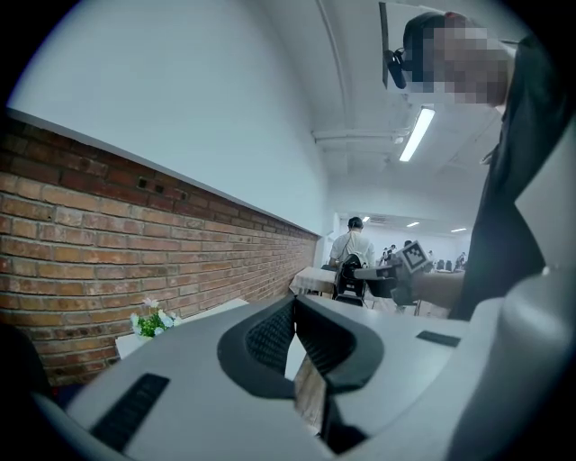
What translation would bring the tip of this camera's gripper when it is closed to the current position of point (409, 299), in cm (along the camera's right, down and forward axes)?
(30.2, 12.9, 15.2)

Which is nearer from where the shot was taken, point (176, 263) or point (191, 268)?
point (176, 263)

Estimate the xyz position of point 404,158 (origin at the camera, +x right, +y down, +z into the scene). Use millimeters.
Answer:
(2041, -1281, 1824)

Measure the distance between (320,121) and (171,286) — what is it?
2.670 metres

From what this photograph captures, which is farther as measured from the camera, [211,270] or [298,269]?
[298,269]

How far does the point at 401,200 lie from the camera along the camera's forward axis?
2681mm

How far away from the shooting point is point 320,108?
160.7 cm

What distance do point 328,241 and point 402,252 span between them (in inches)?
131.33

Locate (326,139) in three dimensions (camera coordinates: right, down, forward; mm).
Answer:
(574, -1444, 1886)

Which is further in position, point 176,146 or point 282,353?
point 176,146

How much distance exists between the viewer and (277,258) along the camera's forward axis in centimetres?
148.3

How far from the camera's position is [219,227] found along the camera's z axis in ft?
2.483

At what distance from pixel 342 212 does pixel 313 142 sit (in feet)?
6.585

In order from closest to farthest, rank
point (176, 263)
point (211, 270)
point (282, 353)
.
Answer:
point (282, 353) → point (176, 263) → point (211, 270)

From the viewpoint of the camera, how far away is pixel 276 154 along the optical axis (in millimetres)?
983

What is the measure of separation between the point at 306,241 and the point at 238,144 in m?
2.050

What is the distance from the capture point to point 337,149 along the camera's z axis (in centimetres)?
243.2

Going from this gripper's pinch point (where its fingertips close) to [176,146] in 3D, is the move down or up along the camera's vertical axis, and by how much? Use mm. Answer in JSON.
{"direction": "up", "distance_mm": 353}

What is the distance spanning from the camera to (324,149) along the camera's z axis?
2.519 meters

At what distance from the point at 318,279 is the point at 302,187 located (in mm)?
1256

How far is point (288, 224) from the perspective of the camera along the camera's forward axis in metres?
1.673

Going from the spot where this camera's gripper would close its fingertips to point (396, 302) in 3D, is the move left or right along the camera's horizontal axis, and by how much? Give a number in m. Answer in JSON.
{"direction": "right", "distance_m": 0.273}

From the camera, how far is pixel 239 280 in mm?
952

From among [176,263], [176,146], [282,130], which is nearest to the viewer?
[176,146]

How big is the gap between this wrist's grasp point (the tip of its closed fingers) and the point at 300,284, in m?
1.888

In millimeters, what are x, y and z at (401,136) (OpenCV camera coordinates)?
(1501, -1256, 1293)

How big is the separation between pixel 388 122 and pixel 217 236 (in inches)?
107.23
